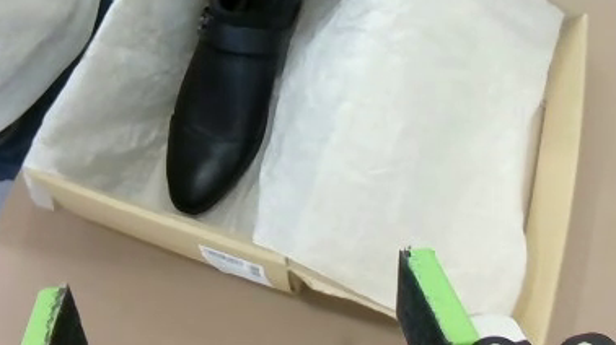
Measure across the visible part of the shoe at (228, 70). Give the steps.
Physical size ≈ 7.6 cm
Endpoints: (191, 60), (274, 83)
Apparent size = √((274 - 191)² + (83 - 60)²) = 86 px
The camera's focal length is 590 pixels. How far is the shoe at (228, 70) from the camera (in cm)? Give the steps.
Depth = focal length · physical size / apparent size = 590 · 7.6 / 86 = 52.1 cm
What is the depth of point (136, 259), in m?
0.510
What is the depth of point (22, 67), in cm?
65.0
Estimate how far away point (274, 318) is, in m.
0.467
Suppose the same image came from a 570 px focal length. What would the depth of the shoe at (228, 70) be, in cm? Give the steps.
Depth = focal length · physical size / apparent size = 570 · 7.6 / 86 = 50.4 cm
